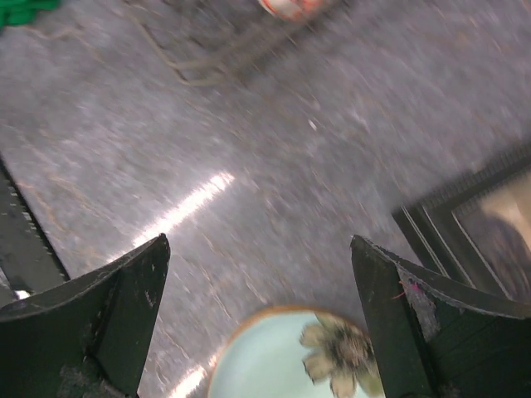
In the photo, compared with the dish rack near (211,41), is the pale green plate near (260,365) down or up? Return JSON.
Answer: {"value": "down"}
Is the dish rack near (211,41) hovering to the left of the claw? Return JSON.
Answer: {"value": true}
